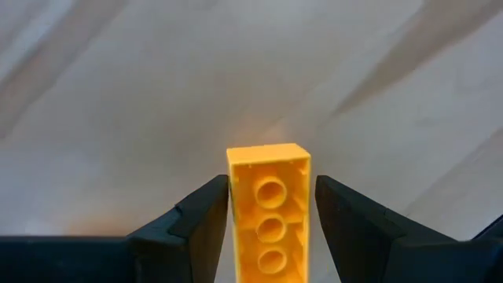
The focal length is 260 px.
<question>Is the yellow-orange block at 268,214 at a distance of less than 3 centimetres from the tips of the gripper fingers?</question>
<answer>Yes</answer>
